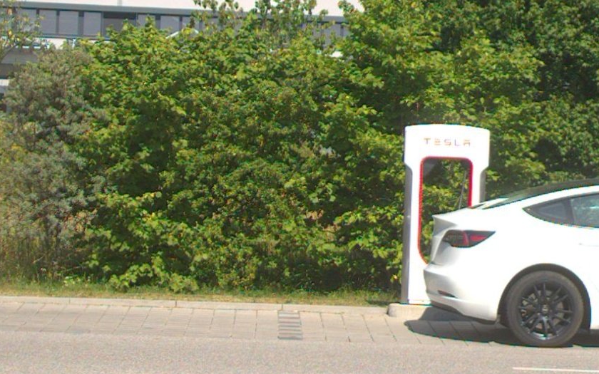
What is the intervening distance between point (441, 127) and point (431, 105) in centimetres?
211

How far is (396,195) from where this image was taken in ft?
83.7

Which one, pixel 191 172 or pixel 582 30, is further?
pixel 582 30

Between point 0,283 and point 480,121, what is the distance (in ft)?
17.1

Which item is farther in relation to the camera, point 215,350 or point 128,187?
point 128,187

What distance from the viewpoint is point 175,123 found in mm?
24904

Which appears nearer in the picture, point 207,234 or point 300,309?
point 300,309

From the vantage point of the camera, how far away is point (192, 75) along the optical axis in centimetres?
2464

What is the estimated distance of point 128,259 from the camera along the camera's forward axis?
84.2ft

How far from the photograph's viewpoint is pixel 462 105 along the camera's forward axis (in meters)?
24.7

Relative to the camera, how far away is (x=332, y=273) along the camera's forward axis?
26.0 m

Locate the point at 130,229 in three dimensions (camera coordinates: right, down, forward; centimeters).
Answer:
(-174, 43, 2520)

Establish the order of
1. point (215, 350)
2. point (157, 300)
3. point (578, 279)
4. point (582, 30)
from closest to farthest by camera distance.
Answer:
point (215, 350), point (578, 279), point (157, 300), point (582, 30)

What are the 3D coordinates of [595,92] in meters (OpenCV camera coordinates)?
(3.38, -1.07, 27.78)

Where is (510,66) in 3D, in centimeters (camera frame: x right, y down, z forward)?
(218, -124, 2528)

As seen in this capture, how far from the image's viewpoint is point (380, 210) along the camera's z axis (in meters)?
25.1

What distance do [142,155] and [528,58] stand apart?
13.4 ft

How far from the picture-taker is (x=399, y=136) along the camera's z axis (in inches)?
986

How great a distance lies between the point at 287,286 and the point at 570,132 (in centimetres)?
338

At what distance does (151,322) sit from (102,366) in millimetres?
5841

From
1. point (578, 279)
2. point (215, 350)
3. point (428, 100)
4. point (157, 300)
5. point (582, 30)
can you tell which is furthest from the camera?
point (582, 30)

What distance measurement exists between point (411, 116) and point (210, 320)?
4.33 metres

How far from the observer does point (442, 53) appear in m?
25.3
